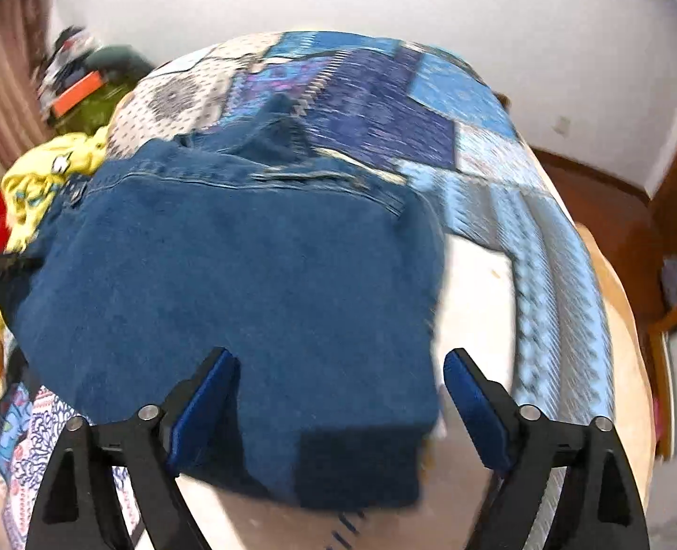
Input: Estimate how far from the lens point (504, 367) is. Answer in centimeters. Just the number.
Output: 14.8
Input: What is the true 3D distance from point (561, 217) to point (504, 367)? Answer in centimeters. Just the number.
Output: 19.2
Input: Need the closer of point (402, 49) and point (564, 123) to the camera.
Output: point (402, 49)
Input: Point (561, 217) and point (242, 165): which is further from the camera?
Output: point (561, 217)
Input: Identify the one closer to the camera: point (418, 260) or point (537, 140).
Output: point (418, 260)
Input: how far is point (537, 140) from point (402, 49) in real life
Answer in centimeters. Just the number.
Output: 117.0
